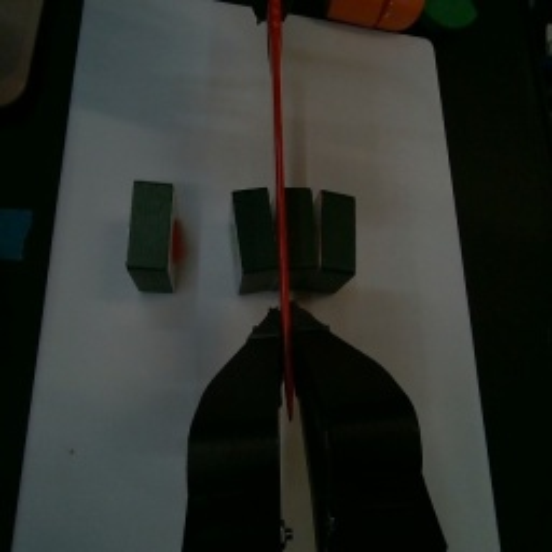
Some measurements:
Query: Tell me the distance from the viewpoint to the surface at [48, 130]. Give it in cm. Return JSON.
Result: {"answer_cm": 19.5}
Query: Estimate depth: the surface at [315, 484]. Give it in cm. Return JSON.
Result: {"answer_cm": 10.4}
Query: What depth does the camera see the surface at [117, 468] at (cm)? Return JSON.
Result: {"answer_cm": 17.0}
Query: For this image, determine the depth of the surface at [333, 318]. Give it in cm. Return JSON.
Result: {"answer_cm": 20.3}
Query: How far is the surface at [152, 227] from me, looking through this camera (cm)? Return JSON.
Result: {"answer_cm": 16.0}
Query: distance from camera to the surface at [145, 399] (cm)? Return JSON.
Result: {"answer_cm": 17.8}
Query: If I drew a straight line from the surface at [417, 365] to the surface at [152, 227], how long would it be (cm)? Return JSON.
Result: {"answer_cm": 16.6}
